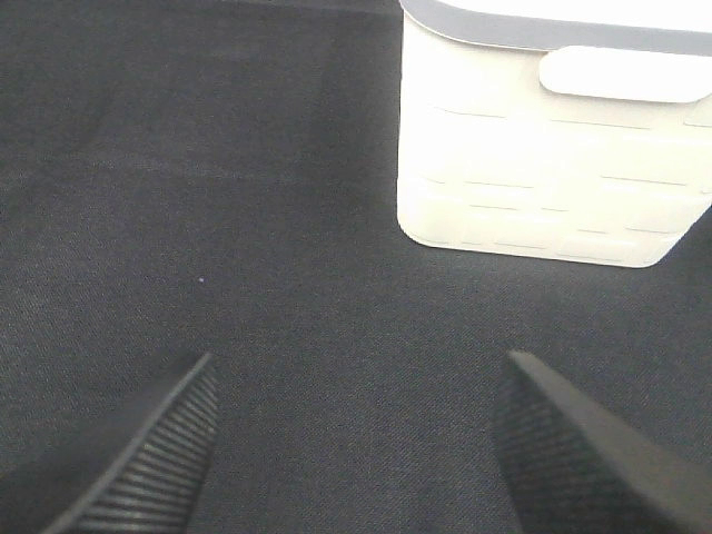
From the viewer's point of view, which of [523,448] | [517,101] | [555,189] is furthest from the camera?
[555,189]

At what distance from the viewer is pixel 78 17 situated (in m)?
0.646

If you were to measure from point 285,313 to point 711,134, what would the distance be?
29.2 cm

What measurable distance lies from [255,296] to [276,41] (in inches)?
13.40

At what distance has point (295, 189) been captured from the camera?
0.486 metres

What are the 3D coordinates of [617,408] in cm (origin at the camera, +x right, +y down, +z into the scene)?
(17.1, 10.6, 36.8)

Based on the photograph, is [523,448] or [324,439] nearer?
[523,448]

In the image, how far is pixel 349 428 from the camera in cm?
35.6

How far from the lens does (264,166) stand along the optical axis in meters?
0.503

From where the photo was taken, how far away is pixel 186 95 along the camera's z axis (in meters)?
0.563

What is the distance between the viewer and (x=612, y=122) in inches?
12.68

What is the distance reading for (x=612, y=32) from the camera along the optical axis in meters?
0.282

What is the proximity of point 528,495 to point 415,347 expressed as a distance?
289mm

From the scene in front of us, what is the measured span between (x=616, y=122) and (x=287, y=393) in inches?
10.31

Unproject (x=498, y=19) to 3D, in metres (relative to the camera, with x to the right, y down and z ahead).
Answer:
(0.073, -0.118, 0.289)

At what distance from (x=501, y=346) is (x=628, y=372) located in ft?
0.281

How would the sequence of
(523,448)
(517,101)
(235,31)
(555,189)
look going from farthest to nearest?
1. (235,31)
2. (555,189)
3. (517,101)
4. (523,448)

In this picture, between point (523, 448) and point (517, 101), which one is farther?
point (517, 101)

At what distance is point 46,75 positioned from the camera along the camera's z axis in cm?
57.6

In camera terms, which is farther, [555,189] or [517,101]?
[555,189]

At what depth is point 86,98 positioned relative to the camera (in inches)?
21.86

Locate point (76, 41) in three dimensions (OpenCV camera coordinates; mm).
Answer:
(-307, -226, 616)

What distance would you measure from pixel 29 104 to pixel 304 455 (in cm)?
44.2
